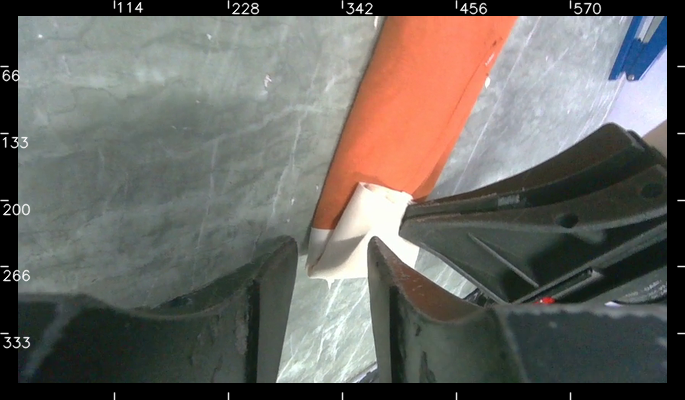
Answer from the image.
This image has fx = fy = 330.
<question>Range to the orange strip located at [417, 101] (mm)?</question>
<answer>154</answer>
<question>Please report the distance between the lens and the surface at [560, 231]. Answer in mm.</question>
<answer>157</answer>
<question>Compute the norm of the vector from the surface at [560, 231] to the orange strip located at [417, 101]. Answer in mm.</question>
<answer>93</answer>
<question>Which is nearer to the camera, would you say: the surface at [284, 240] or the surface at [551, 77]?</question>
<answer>surface at [284, 240]</answer>
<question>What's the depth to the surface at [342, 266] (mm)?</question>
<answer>160</answer>
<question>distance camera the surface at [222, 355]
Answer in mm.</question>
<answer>61</answer>
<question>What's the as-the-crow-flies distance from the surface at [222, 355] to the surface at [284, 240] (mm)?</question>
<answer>89</answer>
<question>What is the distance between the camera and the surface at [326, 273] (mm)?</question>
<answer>157</answer>
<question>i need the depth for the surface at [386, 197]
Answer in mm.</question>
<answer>170</answer>
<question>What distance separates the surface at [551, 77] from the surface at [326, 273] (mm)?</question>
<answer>281</answer>
